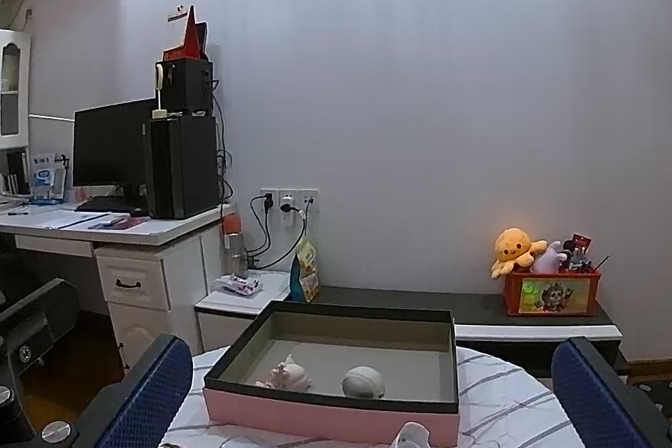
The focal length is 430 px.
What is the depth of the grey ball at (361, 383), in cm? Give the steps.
Real size ≈ 4.4 cm
Endpoints: (341, 383), (384, 383)
Size in the image = 384 - 341 = 43 px
Depth = focal length · real size / size in the image = 430 · 4.4 / 43 = 44.0 cm
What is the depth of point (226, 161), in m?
1.694
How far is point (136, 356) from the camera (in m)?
1.330
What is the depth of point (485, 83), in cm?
147.1
